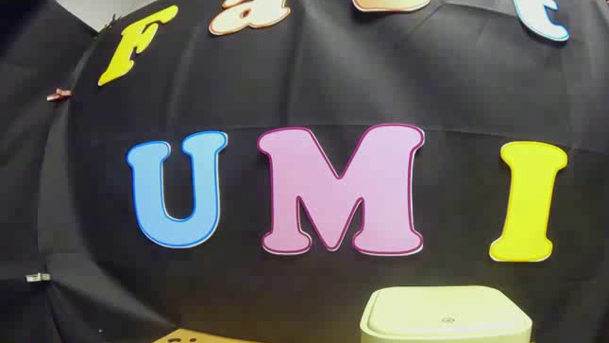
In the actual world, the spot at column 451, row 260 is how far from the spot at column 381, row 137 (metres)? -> Roughly 0.329 m.
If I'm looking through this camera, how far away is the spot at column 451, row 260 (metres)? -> It's about 0.555 m away.
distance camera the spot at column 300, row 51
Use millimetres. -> Its depth is about 659 mm.
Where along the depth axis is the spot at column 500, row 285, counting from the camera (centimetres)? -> Its depth is about 51.9 cm.
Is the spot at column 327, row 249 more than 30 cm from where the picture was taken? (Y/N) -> Y
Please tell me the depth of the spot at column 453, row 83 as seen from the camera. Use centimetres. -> That's 56.8 cm.
